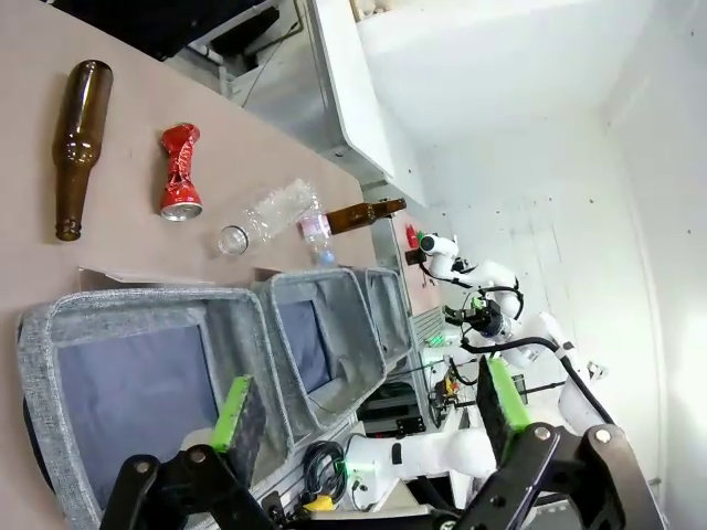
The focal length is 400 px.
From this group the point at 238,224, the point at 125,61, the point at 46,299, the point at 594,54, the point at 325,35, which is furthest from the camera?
the point at 594,54

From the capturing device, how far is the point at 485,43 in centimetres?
200.5

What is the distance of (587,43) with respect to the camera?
6.309 ft

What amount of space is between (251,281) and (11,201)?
386mm

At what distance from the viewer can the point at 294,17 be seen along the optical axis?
1.992 meters

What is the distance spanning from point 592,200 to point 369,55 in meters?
2.100

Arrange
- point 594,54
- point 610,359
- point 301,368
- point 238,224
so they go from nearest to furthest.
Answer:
point 238,224
point 301,368
point 594,54
point 610,359

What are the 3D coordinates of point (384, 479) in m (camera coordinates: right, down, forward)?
(0.079, 0.545, 0.948)

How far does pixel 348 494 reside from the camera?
3.032 feet

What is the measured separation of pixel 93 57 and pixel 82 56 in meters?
0.019

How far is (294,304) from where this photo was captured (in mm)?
700

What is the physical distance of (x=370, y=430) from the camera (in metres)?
2.124

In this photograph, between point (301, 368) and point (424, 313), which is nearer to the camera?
point (301, 368)

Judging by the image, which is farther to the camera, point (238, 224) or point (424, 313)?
point (424, 313)

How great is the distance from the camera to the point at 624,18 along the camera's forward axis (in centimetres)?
163.0

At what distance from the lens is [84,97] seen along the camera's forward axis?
30.1 centimetres

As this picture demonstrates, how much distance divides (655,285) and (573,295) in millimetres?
714

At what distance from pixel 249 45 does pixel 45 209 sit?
2340 millimetres

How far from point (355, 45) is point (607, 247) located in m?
2.444

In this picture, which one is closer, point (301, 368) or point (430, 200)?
point (301, 368)

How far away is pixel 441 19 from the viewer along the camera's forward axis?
183.2cm

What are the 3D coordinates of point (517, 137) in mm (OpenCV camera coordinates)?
(1380, -1134, 3074)

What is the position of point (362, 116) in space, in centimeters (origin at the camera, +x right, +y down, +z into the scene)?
(3.4, -62.6, 153.9)
